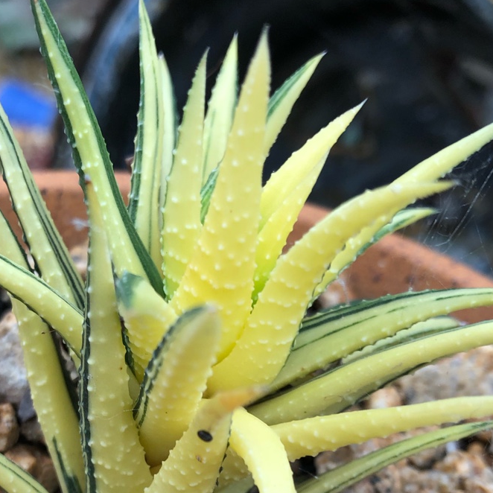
The actual length of the yellow succulent leaf near (233, 214) is close to 3cm.
The yellow succulent leaf near (233, 214) lies at roughly 11cm from the camera.
